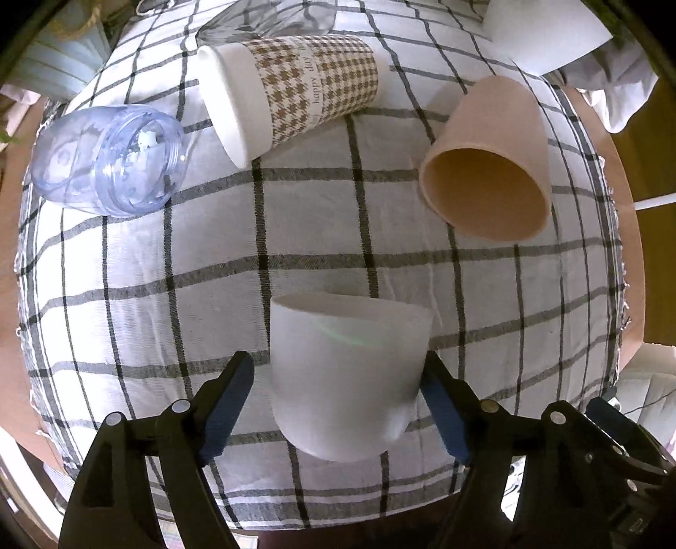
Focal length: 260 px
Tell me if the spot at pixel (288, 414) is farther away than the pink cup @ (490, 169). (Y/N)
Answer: N
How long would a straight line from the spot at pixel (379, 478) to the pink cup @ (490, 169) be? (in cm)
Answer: Best guess: 23 cm.
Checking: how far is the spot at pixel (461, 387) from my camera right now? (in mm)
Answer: Approximately 83 mm.
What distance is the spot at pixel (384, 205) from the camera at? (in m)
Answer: 0.15 m.
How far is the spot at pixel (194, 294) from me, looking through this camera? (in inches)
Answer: Approximately 5 in.
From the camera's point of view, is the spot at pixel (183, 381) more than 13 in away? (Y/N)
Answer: N
